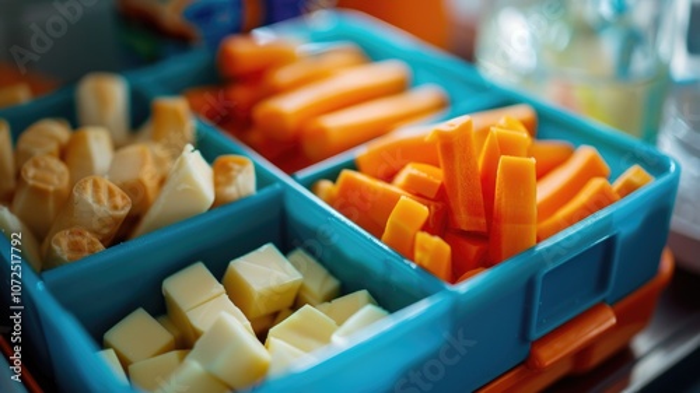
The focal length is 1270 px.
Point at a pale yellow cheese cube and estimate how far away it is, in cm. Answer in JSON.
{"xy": [181, 193], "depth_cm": 38.8}
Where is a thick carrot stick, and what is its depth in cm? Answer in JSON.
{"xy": [426, 151], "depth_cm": 41.3}
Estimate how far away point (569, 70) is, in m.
0.52
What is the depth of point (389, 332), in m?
0.34
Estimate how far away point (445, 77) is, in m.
0.50
